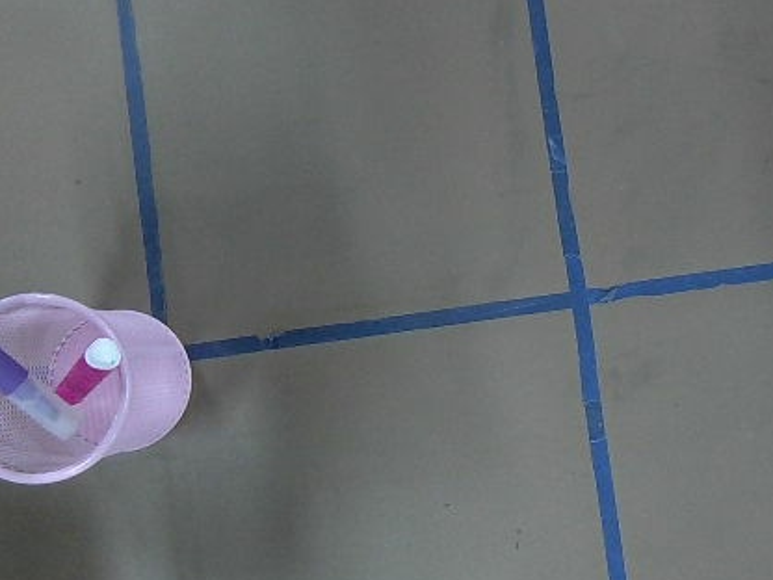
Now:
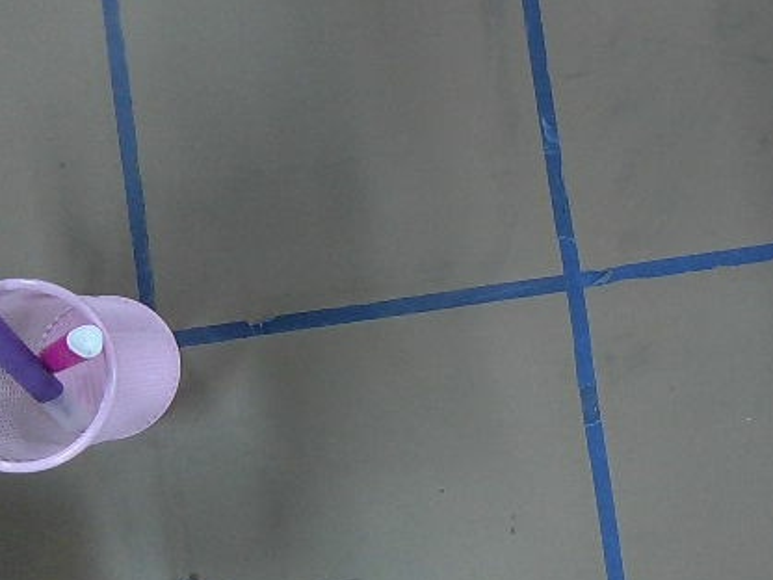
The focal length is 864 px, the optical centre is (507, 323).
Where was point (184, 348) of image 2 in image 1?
[196, 362]
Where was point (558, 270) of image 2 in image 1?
[564, 287]
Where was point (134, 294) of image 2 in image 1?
[147, 309]
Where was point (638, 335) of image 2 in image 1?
[642, 352]
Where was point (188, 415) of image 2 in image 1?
[198, 428]
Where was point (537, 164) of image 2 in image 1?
[544, 183]
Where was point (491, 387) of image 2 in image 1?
[497, 402]
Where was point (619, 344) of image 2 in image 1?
[624, 361]
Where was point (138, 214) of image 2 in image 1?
[151, 230]
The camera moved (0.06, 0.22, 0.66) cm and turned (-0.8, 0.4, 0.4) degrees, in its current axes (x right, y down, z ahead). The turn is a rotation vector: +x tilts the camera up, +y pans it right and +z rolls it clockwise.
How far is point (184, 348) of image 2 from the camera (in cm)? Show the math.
In image 1: (196, 362)
Lens distortion: small
With the camera's turn undone = (196, 362) rotated by (0.8, -0.4, -0.4) degrees = (190, 352)
Disparity in x = 190 - 184 = 6 px, too small to triangulate
Estimated depth: about 50.2 cm
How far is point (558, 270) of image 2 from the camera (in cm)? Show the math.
In image 1: (564, 287)
Lens distortion: small
With the camera's turn undone = (564, 287) rotated by (0.8, -0.4, -0.4) degrees = (558, 275)
Disparity in y = 275 - 270 = 5 px, too small to triangulate
Estimated depth: about 50.9 cm
